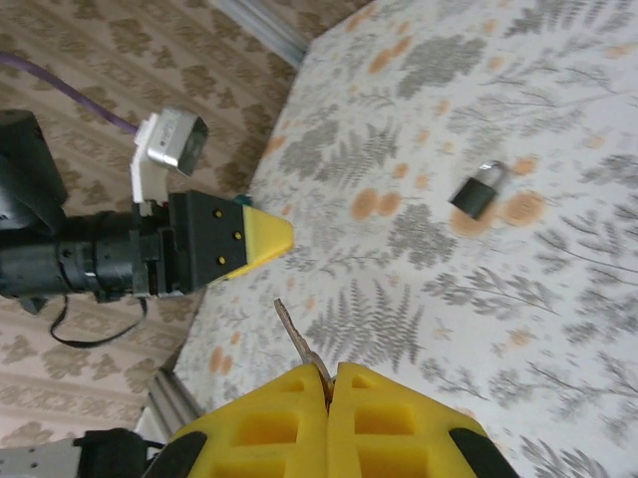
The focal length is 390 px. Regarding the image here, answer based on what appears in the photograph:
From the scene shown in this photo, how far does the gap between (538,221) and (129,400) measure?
75.6cm

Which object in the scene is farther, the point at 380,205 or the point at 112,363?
the point at 112,363

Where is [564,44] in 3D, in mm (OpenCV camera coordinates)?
(204, -164, 324)

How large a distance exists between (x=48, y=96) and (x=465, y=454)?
790mm

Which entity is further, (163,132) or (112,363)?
(112,363)

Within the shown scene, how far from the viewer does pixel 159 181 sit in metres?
0.27

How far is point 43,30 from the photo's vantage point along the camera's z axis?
62.3cm

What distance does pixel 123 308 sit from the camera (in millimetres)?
712

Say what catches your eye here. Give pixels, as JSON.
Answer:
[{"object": "key", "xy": [297, 344]}]

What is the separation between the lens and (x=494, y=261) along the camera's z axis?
0.30m

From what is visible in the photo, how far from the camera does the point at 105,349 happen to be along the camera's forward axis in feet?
2.29

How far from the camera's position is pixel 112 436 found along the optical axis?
0.42 m

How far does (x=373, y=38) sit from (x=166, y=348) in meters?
0.67

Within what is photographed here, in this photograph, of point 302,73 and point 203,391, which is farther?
point 302,73

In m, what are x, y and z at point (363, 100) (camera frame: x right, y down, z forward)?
(0.059, -0.196, 0.548)

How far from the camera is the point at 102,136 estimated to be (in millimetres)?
680

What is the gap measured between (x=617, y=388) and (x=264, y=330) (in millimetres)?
384

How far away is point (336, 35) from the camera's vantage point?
722 millimetres
